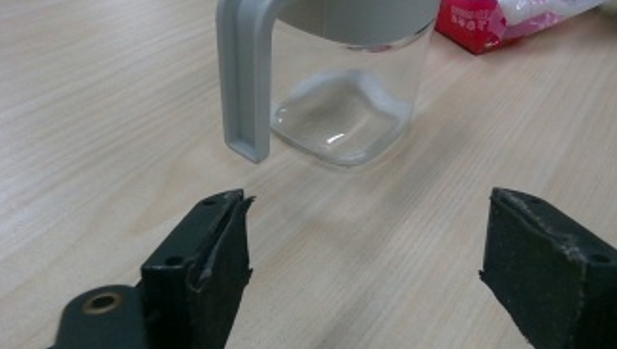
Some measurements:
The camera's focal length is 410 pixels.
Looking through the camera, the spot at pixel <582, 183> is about 0.208 m away.
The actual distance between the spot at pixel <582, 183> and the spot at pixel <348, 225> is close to 0.131 m.
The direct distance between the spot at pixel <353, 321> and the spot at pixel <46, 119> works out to 0.197 m.
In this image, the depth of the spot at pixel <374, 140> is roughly 0.223 m.
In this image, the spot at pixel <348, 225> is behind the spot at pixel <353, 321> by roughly 0.032 m.
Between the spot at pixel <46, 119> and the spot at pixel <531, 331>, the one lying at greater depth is the spot at pixel <46, 119>.
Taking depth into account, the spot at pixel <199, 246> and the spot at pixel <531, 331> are 0.067 m apart.
